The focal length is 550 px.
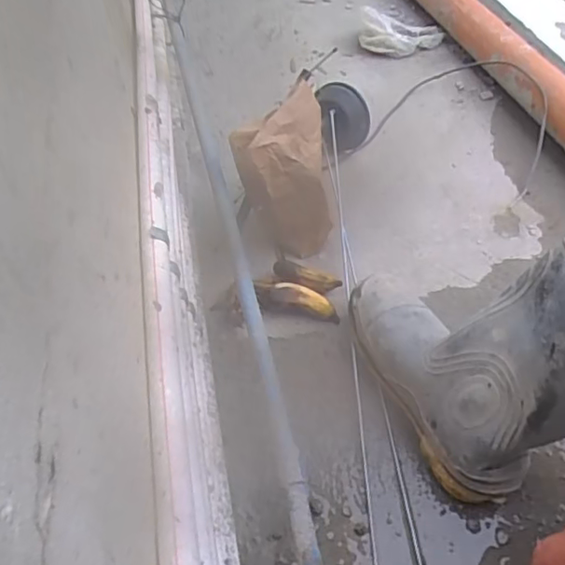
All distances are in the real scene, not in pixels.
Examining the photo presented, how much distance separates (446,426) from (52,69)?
1.736 feet

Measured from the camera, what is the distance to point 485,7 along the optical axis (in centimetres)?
101.1

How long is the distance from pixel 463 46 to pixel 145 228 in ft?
2.89

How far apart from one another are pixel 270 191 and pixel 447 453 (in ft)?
1.25

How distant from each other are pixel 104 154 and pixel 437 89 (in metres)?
0.73

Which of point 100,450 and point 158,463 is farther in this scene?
point 158,463

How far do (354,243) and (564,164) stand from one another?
0.40 meters

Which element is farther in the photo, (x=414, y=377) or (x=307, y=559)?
(x=414, y=377)

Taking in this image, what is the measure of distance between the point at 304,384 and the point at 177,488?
0.35m

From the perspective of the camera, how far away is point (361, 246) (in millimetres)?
809

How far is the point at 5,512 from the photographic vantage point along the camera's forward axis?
0.562ft

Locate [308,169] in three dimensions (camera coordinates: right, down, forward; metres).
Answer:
(0.033, -0.145, 0.702)

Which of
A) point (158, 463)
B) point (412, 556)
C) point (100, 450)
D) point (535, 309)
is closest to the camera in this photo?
point (100, 450)

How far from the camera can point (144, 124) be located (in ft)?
2.00

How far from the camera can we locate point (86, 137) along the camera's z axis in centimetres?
53.5

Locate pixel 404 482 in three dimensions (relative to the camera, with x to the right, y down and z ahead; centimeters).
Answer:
(13.7, 22.5, 61.5)

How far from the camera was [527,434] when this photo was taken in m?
0.51

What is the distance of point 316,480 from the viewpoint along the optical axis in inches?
24.49

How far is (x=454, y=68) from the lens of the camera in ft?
3.47

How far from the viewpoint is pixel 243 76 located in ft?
3.35

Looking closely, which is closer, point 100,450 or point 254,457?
point 100,450

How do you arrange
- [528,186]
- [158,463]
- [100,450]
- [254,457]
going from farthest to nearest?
[528,186], [254,457], [158,463], [100,450]

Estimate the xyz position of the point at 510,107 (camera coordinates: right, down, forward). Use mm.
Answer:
(421, -323, 1011)
